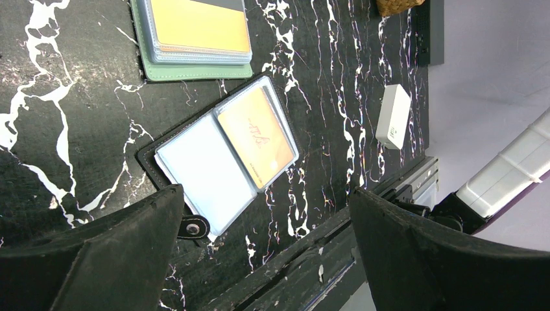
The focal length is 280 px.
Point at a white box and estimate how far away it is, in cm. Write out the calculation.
Location: (392, 119)
Edges: (387, 148), (400, 85)
Span in pixels = √((400 − 387)² + (148 − 85)²) = 64 px
Actual span ≈ 11.3 cm
Depth = focal length × actual span ÷ span in pixels = 280 × 11.3 ÷ 64 = 49.4 cm
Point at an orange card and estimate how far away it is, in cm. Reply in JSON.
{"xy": [251, 126], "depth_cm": 26.2}
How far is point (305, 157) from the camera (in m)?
0.35
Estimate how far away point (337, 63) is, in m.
0.39
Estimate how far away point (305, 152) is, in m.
0.35
